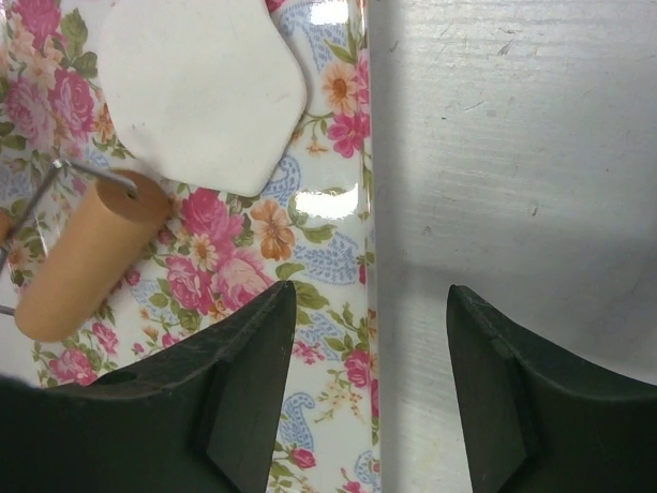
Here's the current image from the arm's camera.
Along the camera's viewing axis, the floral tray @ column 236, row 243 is 20 cm out.
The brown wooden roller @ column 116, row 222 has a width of 3 cm.
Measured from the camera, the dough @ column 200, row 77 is 18 cm away.
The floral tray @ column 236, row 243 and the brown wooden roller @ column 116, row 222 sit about 5 cm from each other.
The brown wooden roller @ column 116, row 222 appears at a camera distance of 19 cm.
